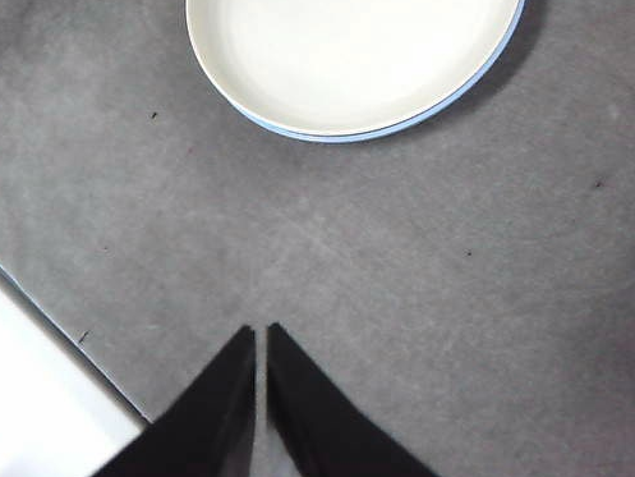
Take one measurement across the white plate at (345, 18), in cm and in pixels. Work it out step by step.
Actual size ≈ 19.7 cm
Opposite edges: (188, 21), (516, 21)
Size in pixels = 516 − 188 = 328 px
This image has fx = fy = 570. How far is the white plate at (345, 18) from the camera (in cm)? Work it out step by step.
Distance = focal length × actual size / size in pixels = 570 × 19.7 / 328 = 34.2 cm
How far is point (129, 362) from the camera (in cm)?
35.8
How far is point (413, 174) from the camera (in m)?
0.33
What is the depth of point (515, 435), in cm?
28.0
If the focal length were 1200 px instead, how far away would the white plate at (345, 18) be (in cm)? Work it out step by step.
Distance = focal length × actual size / size in pixels = 1200 × 19.7 / 328 = 72.1 cm
